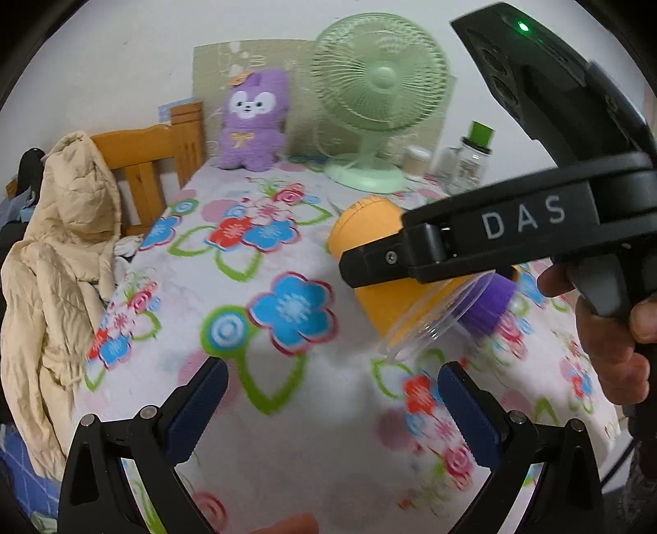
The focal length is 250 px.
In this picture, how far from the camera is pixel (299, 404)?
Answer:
18.0 centimetres
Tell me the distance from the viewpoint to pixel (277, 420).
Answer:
16.9 centimetres
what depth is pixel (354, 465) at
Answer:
15.1 centimetres
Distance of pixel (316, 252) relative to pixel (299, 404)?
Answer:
18.1 centimetres
